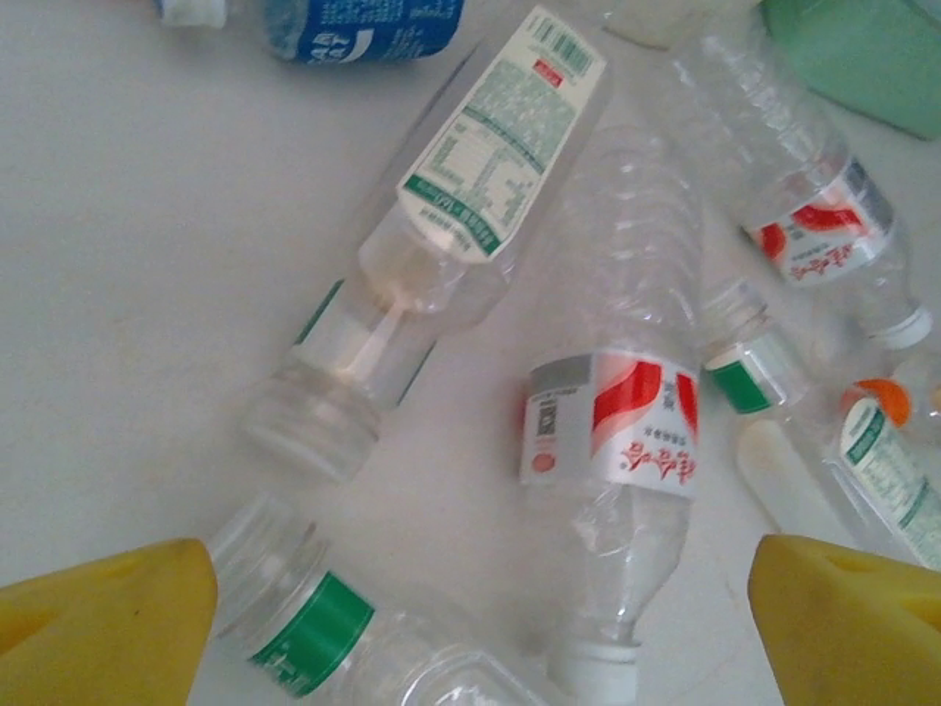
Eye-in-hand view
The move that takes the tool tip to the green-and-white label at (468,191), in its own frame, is 0.4 cm to the left, 3.7 cm up and 12.7 cm forward.
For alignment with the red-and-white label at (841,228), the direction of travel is right.
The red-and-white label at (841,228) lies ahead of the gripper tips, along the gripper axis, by 23.7 cm.
